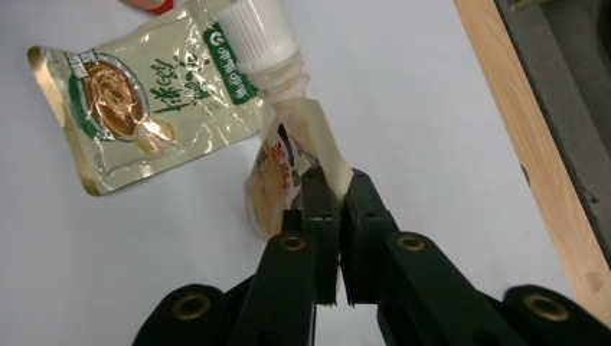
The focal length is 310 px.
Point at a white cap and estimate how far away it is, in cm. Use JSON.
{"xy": [251, 20], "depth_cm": 8.3}
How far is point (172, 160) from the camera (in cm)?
25.4
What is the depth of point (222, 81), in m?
0.274
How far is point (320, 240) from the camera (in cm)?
7.7
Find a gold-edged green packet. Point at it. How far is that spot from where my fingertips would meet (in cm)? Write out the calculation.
Where the fingertips would meet: pixel (329, 191), depth ≈ 11.2 cm
Gold-edged green packet: pixel (152, 95), depth ≈ 25.0 cm
Forward = object depth - fingertip depth = 25.0 - 11.2 = 13.8 cm
Right of the fingertips ≈ -13.1 cm
Down from the fingertips ≈ -6.8 cm
Straight-line distance = sqrt(forward^2 + right^2 + down^2) = sqrt(13.8^2 + (-13.1)^2 + (-6.8)^2) = 20.2 cm
